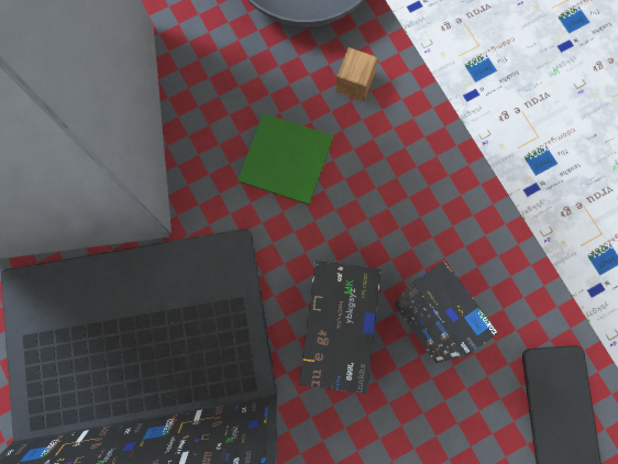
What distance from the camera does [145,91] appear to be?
799 millimetres

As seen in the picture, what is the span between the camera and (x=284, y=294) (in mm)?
823

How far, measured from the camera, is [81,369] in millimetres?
794

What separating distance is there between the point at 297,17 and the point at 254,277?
35.0 cm

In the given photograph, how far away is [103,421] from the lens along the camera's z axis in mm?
781

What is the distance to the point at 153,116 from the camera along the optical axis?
32.51 inches

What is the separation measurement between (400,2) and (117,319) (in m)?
1.449

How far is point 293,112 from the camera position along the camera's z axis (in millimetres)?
876

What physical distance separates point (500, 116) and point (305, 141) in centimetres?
114.7

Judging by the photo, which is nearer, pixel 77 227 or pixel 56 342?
pixel 77 227

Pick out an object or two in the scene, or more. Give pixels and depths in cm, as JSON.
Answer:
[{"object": "laptop", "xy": [135, 375], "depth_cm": 79.1}, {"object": "box", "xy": [340, 327], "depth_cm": 73.7}, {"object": "tile", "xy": [286, 158], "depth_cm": 85.6}, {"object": "block", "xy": [356, 74], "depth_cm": 83.6}]

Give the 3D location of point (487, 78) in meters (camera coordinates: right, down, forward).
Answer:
(0.498, -0.427, 1.882)

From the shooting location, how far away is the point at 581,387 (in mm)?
783

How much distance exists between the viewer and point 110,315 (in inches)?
31.84

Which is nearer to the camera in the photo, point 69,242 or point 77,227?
point 77,227

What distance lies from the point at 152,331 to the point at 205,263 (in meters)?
0.101

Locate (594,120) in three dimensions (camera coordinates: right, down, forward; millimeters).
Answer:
(784, -307, 1849)

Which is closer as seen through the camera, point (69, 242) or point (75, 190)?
point (75, 190)
